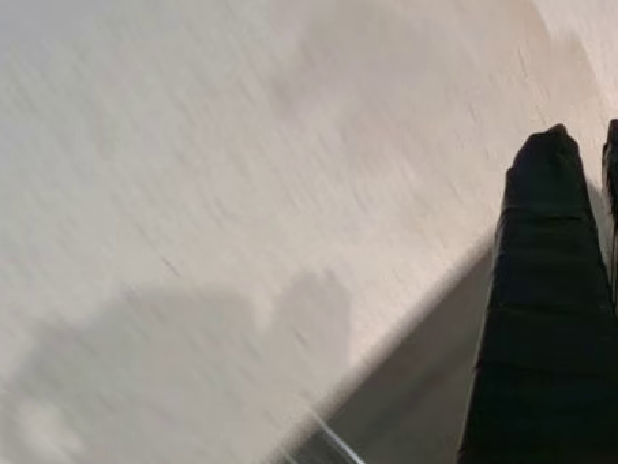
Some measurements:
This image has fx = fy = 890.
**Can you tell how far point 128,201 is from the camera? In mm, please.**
About 377 millimetres from the camera.

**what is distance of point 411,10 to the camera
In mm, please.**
Around 490 millimetres.

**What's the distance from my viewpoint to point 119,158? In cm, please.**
Its depth is about 38.6 centimetres.

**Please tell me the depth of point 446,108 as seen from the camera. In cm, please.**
About 46.1 centimetres from the camera.

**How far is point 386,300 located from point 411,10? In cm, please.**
Straight line: 18.4 centimetres.

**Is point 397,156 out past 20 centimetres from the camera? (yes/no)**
Yes

